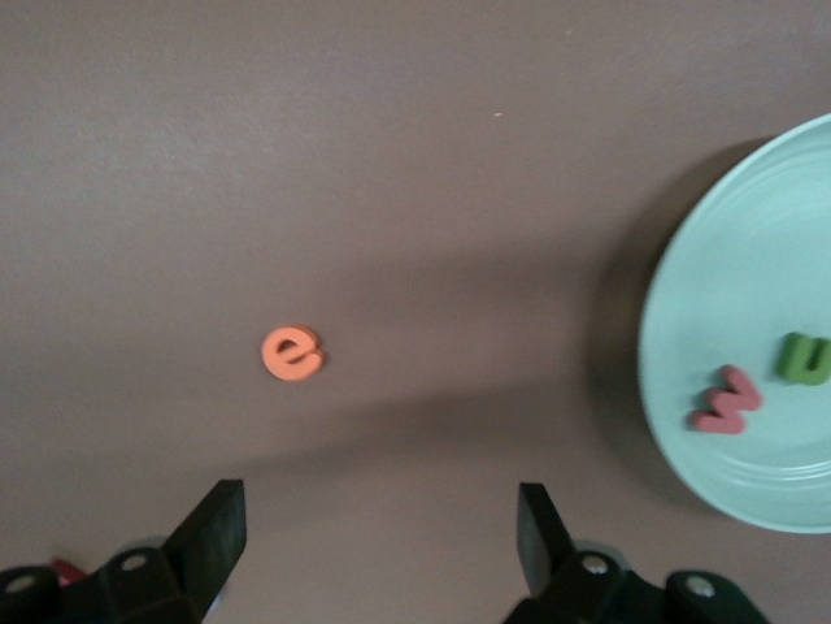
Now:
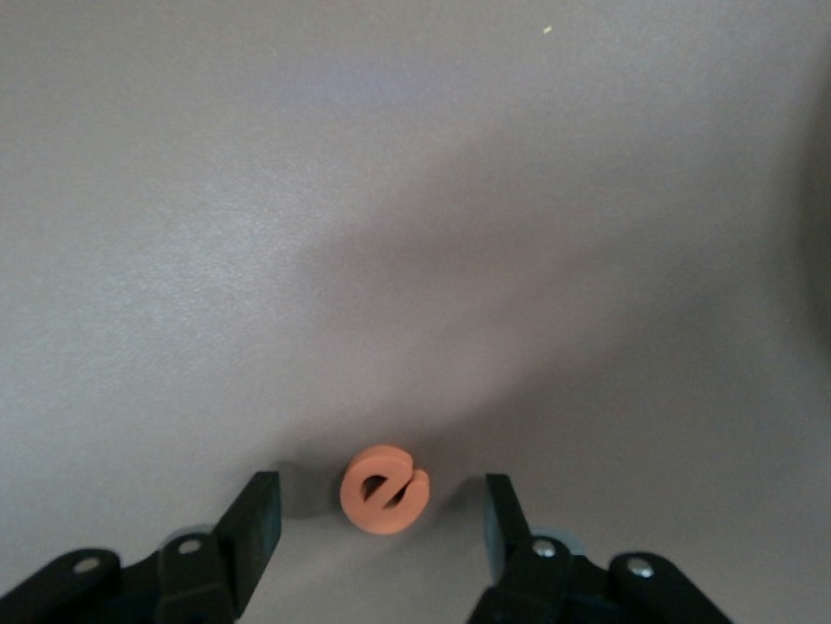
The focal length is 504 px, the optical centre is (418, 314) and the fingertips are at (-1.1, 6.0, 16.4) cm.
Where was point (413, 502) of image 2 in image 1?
[308, 365]
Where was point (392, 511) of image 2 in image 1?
[294, 366]
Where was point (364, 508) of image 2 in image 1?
[275, 358]
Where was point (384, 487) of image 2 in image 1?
[292, 349]
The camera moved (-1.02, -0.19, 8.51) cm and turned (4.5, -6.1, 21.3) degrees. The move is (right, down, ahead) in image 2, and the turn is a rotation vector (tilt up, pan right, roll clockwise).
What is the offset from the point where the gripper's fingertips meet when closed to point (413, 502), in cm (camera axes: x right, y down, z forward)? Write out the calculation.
Same point in image 1: (308, 365)
Lens distortion: small
Corrected for the turn = (308, 365) rotated by (-4.5, 6.1, -21.3) degrees = (394, 430)
Shift in y = 430 - 502 = -72 px
Pixels from centre = 430 - 314 = 116 px
Depth = (focal length · move down - pixels from centre · move ahead) / shift = (504 · (-0.19) - 116 · 8.51) / (-72) = (-95.76 - 987.16) / (-72) = -1082.92 / (-72) = 15.0 cm
Right of the camera = (x - centre x) · depth / focal length = (413 - 418) · 15.0 / 504 = -0.1 cm
Down from the camera = (y - centre y) · depth / focal length = (502 - 314) · 15.0 / 504 = 5.6 cm
From the fingertips = (right, down, depth) - fingertips = (-0.1, 5.6, 15.0) - (-1.1, 6.0, 16.4) = (1.0, -0.4, -1.4) cm
Would the fingertips close on that exact spot? yes
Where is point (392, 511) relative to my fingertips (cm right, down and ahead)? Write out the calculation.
Same point in image 1: (294, 366)
Lens distortion: small
Corrected for the turn = (294, 366) rotated by (-4.5, 6.1, -21.3) degrees = (381, 436)
Shift in y = 436 - 511 = -75 px
Pixels from centre = 436 - 314 = 122 px
Depth = (focal length · move down - pixels from centre · move ahead) / shift = (504 · (-0.19) - 122 · 8.51) / (-75) = (-95.76 - 1038.22) / (-75) = -1133.98 / (-75) = 15.1 cm
Right of the camera = (x - centre x) · depth / focal length = (392 - 418) · 15.1 / 504 = -0.8 cm
Down from the camera = (y - centre y) · depth / focal length = (511 - 314) · 15.1 / 504 = 5.9 cm
From the fingertips = (right, down, depth) - fingertips = (-0.8, 5.9, 15.1) - (-1.1, 6.0, 16.4) = (0.3, -0.1, -1.3) cm
Would the fingertips close on that exact spot? yes
